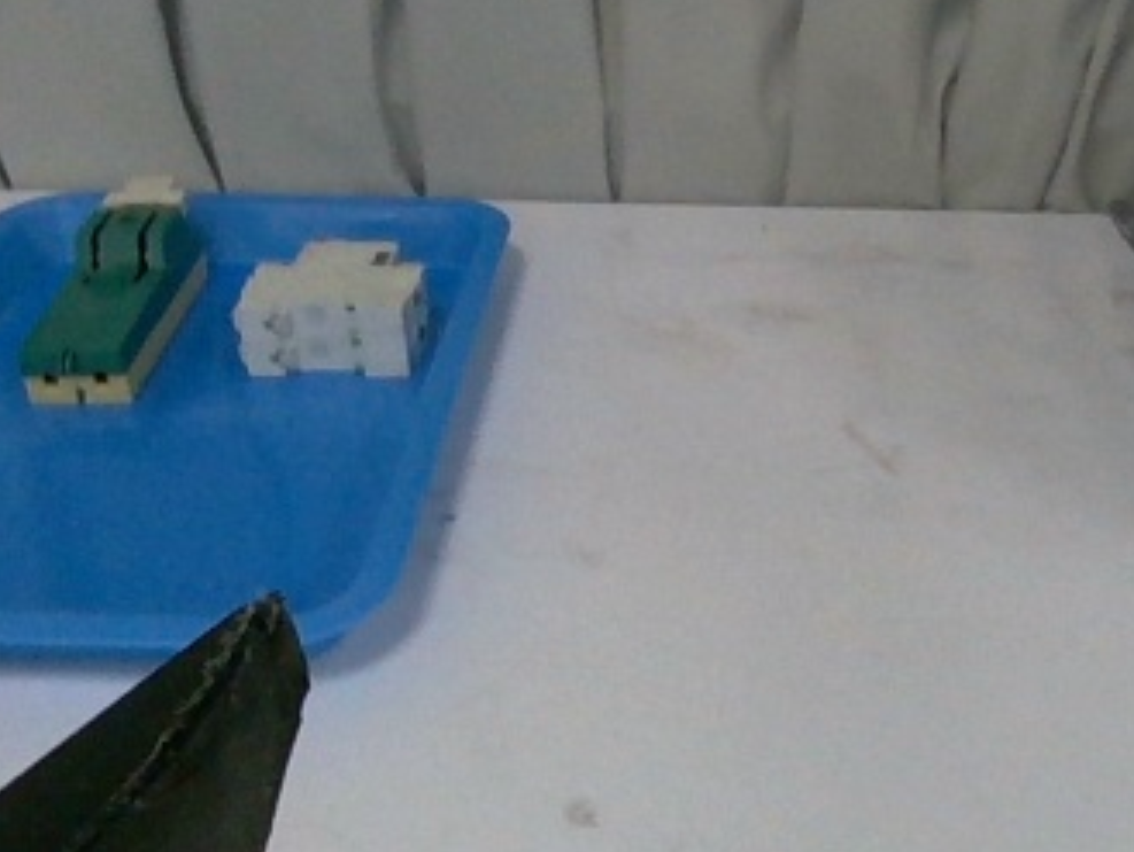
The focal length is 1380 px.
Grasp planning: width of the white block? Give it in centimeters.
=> 8.0 cm.
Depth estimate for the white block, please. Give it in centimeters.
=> 58.9 cm.
